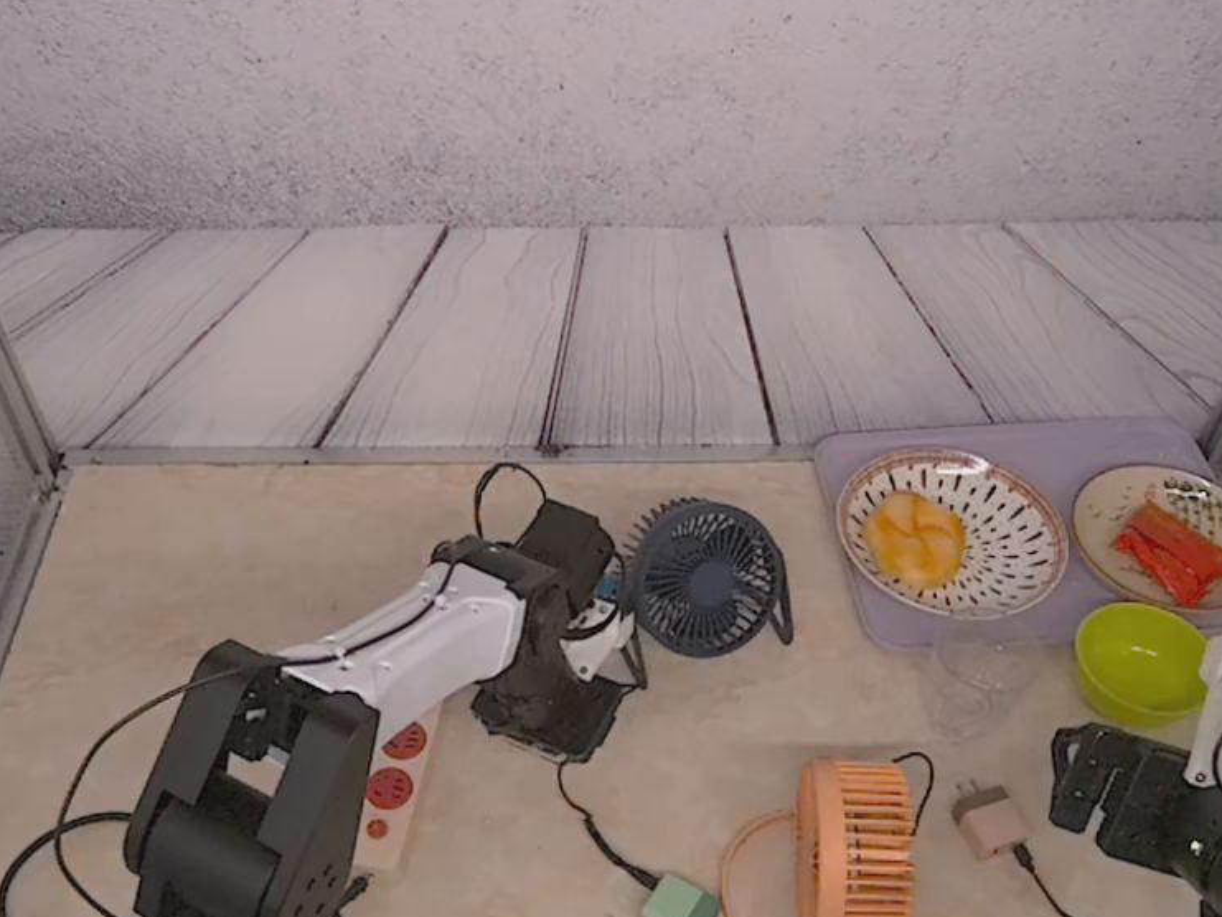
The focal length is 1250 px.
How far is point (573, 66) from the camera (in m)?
0.973
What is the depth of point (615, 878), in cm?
93.7
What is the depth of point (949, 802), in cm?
98.0
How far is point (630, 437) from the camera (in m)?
1.267
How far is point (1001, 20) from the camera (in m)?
0.943
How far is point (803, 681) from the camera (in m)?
1.064
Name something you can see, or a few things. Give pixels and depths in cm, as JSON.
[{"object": "plate with red food", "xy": [1158, 535], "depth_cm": 113.1}, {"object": "purple tray mat", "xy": [1071, 457], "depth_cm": 122.0}, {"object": "patterned bowl with yellow food", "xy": [952, 533], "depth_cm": 112.2}, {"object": "clear plastic cup", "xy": [978, 672], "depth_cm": 103.8}]
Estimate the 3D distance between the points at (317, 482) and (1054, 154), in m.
0.726
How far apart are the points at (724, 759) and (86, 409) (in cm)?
71.7
